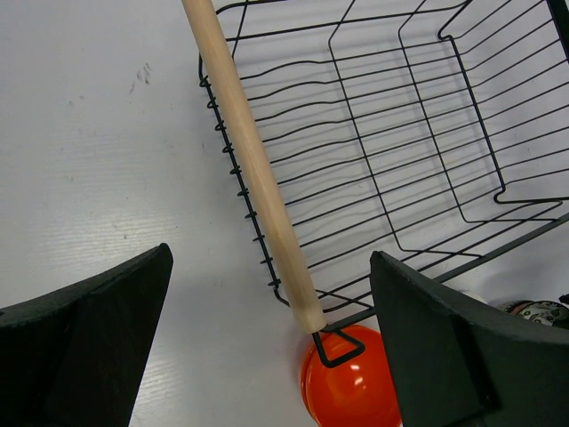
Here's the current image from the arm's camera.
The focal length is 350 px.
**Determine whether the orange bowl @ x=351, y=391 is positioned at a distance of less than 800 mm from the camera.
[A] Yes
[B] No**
A

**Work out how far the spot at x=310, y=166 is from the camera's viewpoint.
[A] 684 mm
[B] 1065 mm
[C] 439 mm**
C

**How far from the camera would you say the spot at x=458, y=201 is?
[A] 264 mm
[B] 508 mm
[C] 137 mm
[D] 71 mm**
B

